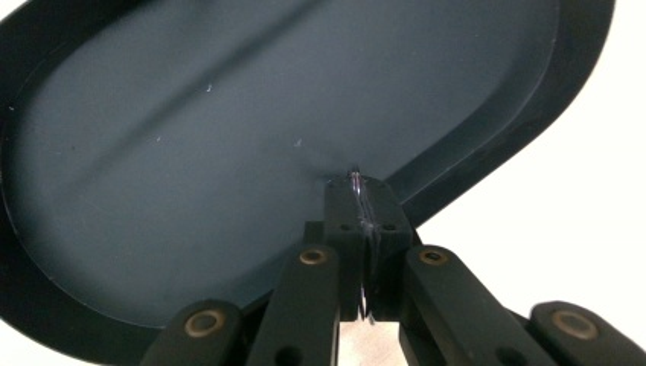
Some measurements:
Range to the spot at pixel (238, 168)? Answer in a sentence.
The spot at pixel (238, 168) has a depth from the camera of 16.0 cm.
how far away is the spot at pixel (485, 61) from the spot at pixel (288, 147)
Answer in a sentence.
The spot at pixel (288, 147) and the spot at pixel (485, 61) are 10.9 cm apart.
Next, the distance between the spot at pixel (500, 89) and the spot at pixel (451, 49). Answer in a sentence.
Measured in 3D, the distance from the spot at pixel (500, 89) to the spot at pixel (451, 49) is 3.3 cm.
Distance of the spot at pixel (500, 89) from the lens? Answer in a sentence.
Seen from the camera, the spot at pixel (500, 89) lies at a depth of 17.0 cm.
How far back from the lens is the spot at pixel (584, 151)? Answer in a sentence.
Seen from the camera, the spot at pixel (584, 151) lies at a depth of 18.2 cm.
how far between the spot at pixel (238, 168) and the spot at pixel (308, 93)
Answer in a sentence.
Between the spot at pixel (238, 168) and the spot at pixel (308, 93), the distance is 4.9 cm.
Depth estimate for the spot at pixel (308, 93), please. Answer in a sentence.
In camera coordinates, the spot at pixel (308, 93) has a depth of 15.9 cm.
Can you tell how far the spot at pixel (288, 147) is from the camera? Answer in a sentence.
Seen from the camera, the spot at pixel (288, 147) lies at a depth of 16.1 cm.
